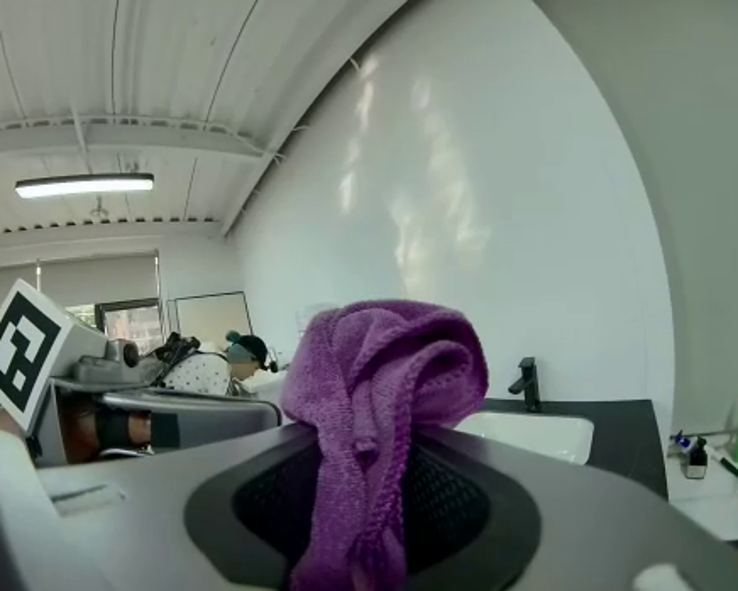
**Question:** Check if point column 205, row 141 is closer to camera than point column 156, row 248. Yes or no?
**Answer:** yes

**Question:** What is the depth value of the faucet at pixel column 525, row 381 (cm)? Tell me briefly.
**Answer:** The faucet at pixel column 525, row 381 sits about 79 cm away.

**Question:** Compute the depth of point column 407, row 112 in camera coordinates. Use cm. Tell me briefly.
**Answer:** It's roughly 115 cm from the lens.

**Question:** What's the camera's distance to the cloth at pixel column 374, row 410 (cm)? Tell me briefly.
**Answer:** Looks like 9 cm.

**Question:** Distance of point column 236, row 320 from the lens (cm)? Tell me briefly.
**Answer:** Its depth is about 333 cm.

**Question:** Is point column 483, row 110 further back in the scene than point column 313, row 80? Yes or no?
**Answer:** no

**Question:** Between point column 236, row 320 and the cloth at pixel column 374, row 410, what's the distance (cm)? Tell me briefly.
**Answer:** Straight line: 375 cm.

